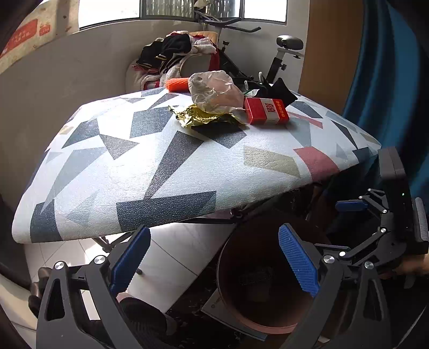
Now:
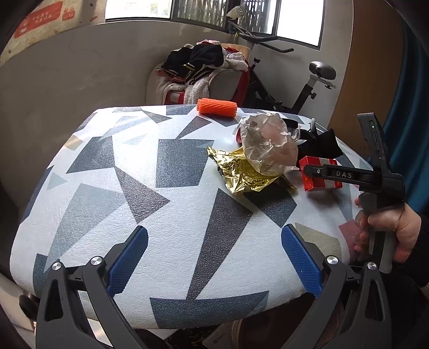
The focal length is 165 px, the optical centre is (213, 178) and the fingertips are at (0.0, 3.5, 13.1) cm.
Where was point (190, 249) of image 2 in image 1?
[150, 167]
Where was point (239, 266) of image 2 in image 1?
[189, 173]
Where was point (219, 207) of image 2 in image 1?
[176, 141]
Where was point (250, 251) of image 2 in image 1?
[199, 163]
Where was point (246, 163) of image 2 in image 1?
[198, 109]
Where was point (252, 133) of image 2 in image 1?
[197, 84]
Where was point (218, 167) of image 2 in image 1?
[176, 116]
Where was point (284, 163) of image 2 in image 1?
[230, 105]
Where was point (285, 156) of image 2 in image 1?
[232, 101]
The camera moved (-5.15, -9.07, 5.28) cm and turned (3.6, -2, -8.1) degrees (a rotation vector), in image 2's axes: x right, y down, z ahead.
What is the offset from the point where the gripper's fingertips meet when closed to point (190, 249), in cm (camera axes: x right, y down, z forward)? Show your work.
Match in image 1: (150, 167)
Lens distortion: too large to triangulate
Depth by eye ≈ 16.8 cm
Right of the camera ≈ -2.5 cm
Down from the camera ≈ 7.7 cm
Offset = (right, down, depth) − fingertips = (-2.5, 7.7, 16.8) − (0.0, 3.5, 13.1) = (-2.5, 4.2, 3.7) cm
If I closed now, would that point be between the fingertips? no
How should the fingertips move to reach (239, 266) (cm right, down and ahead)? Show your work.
Match in image 1: (189, 173)
Lens distortion: too large to triangulate
Depth by eye ≈ 15.7 cm
Right of the camera ≈ 2.8 cm
Down from the camera ≈ 9.4 cm
Offset = (right, down, depth) − fingertips = (2.8, 9.4, 15.7) − (0.0, 3.5, 13.1) = (2.8, 5.9, 2.6) cm
If I closed now, would that point be between the fingertips? no
